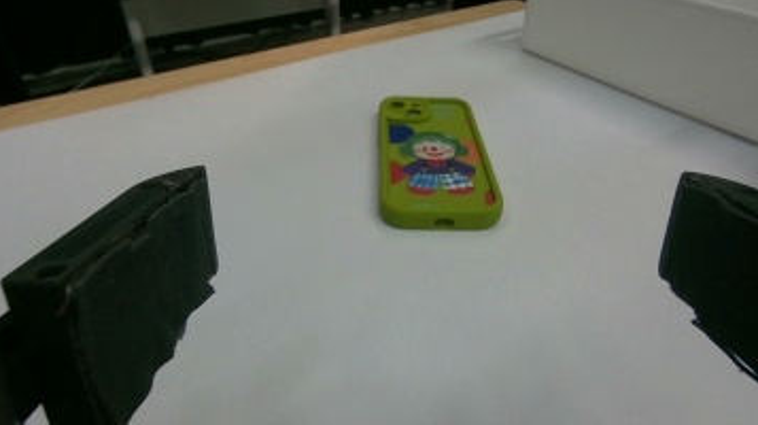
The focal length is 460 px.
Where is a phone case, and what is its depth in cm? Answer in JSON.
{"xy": [440, 194], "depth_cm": 28.5}
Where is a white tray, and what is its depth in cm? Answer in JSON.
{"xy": [699, 41], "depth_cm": 37.0}
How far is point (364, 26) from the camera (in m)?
2.49
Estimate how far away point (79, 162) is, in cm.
31.9
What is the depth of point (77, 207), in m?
0.28
